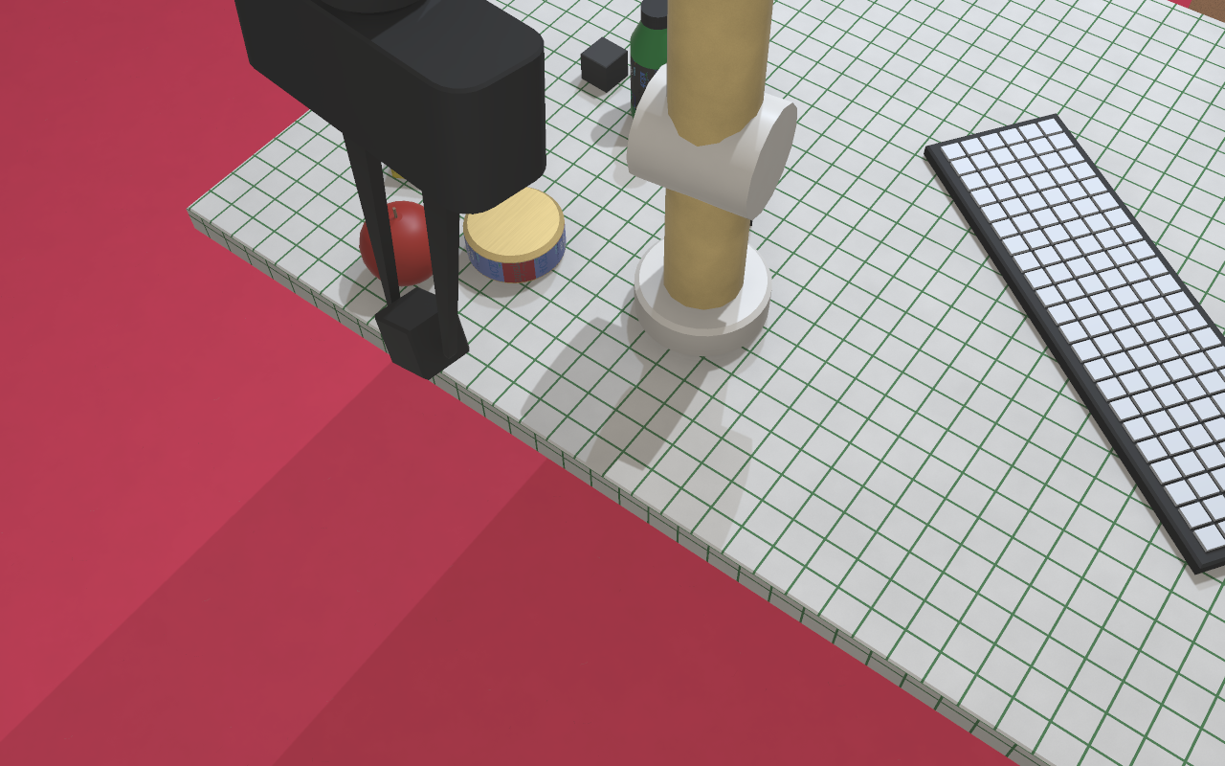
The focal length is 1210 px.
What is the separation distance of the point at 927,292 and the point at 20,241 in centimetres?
183.5

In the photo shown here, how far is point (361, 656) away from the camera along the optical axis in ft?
5.786

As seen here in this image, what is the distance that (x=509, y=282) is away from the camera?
1.009 meters

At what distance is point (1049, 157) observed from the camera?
106.1 centimetres

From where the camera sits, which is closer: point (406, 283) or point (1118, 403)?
point (1118, 403)

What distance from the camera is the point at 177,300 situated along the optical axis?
214.4cm

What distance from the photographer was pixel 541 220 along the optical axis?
1007 mm

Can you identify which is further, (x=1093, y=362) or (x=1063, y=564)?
(x=1093, y=362)

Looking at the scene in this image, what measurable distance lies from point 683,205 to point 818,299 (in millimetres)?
190

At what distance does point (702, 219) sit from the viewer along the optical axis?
86.6cm

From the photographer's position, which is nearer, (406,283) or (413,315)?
(413,315)

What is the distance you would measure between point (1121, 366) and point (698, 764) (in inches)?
37.34

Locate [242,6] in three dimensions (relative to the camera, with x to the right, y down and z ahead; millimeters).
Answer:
(-137, -139, 447)

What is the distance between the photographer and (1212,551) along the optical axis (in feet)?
2.784

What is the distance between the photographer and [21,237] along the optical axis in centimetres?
223.4

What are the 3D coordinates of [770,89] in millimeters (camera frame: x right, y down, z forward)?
(149, -277, 1140)

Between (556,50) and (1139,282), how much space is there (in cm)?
57.4
